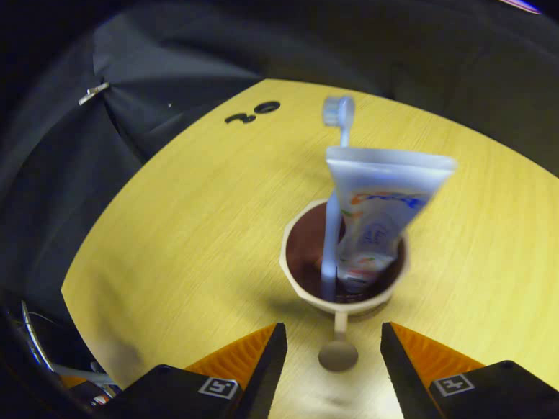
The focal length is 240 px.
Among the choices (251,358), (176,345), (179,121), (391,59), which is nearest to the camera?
(251,358)

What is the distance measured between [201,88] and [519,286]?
2.730 ft

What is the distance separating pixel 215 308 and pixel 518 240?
388 millimetres

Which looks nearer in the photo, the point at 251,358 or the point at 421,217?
the point at 251,358

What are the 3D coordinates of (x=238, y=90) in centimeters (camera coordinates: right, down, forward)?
(-13.7, -38.5, 58.0)

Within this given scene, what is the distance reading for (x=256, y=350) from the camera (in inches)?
4.04

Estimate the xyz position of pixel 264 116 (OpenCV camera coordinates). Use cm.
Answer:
(-3.7, -20.8, 42.5)

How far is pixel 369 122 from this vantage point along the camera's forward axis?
0.350m

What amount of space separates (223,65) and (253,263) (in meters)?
0.570

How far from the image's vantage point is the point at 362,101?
15.38 inches

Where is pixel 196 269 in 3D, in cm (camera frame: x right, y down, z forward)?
(-10.6, 8.0, 26.6)

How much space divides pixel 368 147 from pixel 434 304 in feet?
0.853

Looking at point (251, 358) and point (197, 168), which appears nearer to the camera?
point (251, 358)

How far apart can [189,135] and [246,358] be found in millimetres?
480

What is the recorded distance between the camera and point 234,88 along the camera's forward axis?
0.571 m

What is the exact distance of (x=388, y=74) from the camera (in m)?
0.311

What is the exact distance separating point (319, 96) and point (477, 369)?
519 mm

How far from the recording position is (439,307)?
17.0 centimetres

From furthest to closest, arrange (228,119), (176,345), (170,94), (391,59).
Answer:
(170,94)
(228,119)
(391,59)
(176,345)

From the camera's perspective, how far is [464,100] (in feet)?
0.799

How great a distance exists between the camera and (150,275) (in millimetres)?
272

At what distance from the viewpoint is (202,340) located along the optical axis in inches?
8.38

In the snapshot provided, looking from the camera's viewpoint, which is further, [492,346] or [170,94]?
[170,94]
